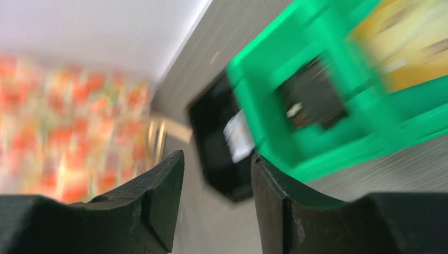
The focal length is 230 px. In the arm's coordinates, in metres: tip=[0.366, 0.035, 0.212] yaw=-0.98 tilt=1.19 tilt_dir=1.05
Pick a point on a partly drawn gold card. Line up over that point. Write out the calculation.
Partly drawn gold card: at (400, 34)
Going straight down, the gripper lands at: (320, 156)
Gap right in the picture ≈ 0.076 m
Gap up in the picture ≈ 0.125 m
Picture right, in the arm's axes = (cos(yaw), sin(yaw)) = (cos(-0.98), sin(-0.98)) = (0.557, -0.830)
Picture up, in the arm's axes = (-sin(yaw), cos(yaw)) = (0.830, 0.557)
Move = gap right * picture right + gap up * picture up = 0.076 * (0.557, -0.830) + 0.125 * (0.830, 0.557) = (0.146, 0.007) m
Goal = tip + move = (0.366, 0.035) + (0.146, 0.007) = (0.512, 0.042) m
Length of the move = sqrt(0.146^2 + 0.007^2) = 0.146 m
Already lined up (within 0.02 m)? 0.146 >= 0.02, so no
